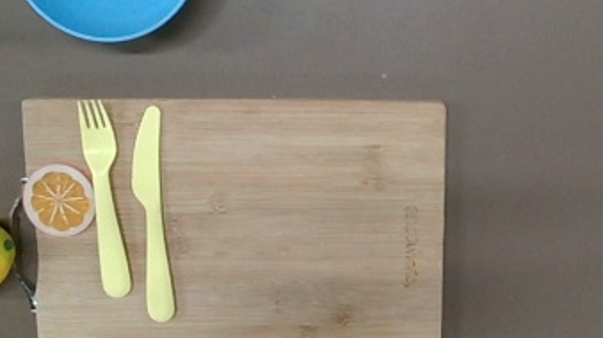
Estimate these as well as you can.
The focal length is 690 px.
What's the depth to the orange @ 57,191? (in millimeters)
Estimated at 540 mm.
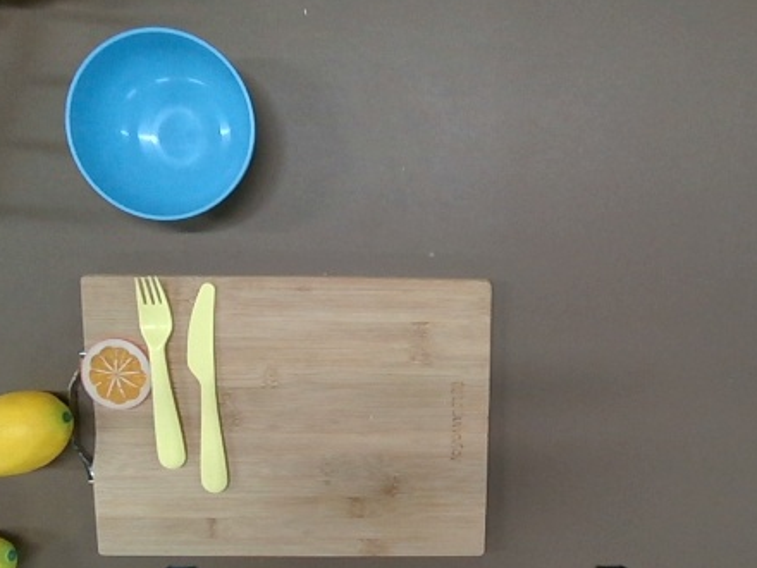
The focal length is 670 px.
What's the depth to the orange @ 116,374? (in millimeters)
Estimated at 540 mm.
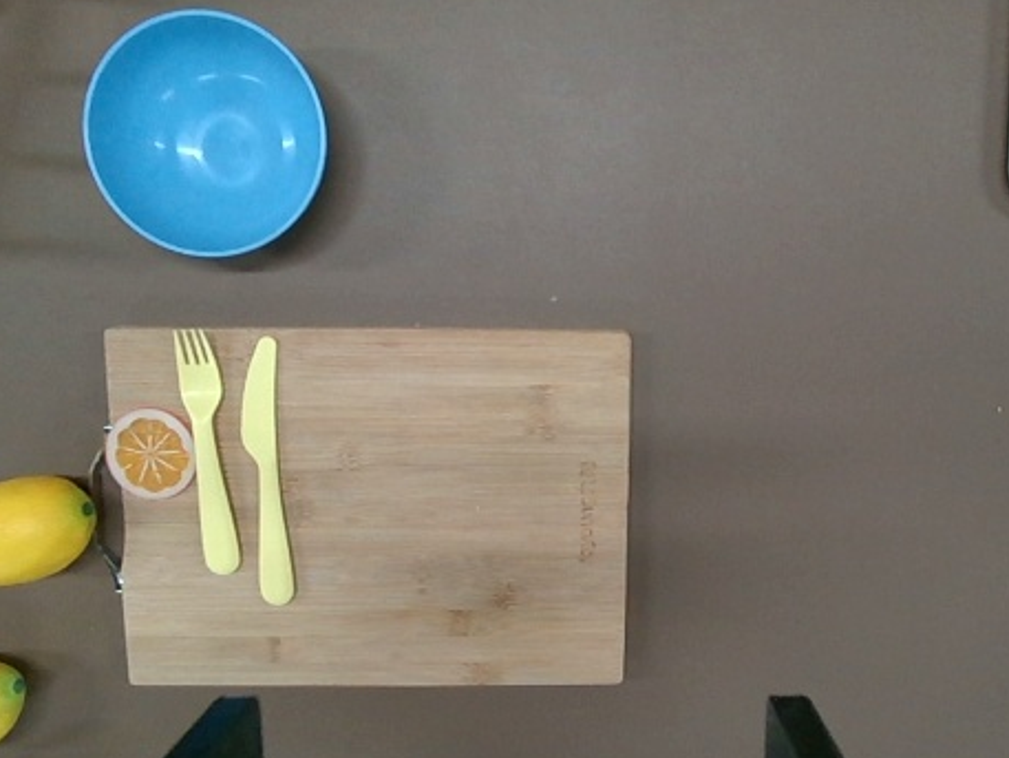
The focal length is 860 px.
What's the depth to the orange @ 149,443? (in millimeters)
Estimated at 540 mm.
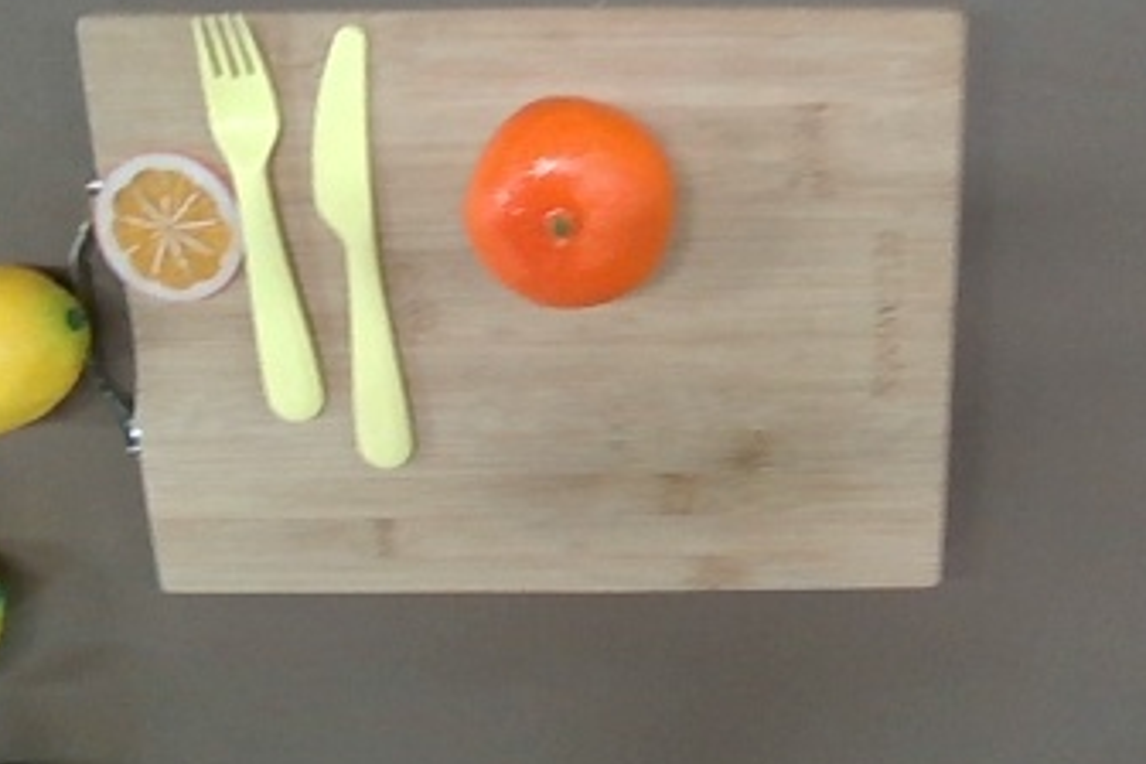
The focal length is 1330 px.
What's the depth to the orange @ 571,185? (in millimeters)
Estimated at 454 mm.
